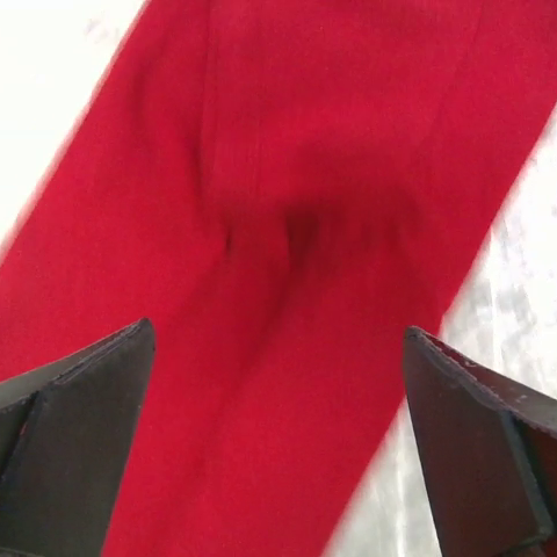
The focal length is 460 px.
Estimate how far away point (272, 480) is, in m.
0.291
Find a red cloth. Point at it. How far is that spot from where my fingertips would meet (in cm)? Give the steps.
Where the fingertips would meet: at (276, 335), depth ≈ 14.9 cm
Red cloth: at (284, 174), depth ≈ 27.5 cm
Forward = object depth − fingertip depth = 27.5 − 14.9 = 12.6 cm
Right of the fingertips ≈ 0.0 cm
Down from the fingertips ≈ -8.2 cm
Total distance = √(forward² + right² + down²) = √(12.6² + 0.0² + (-8.2)²) = 15.0 cm
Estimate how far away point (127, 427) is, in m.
0.128
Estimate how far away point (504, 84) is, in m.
0.299
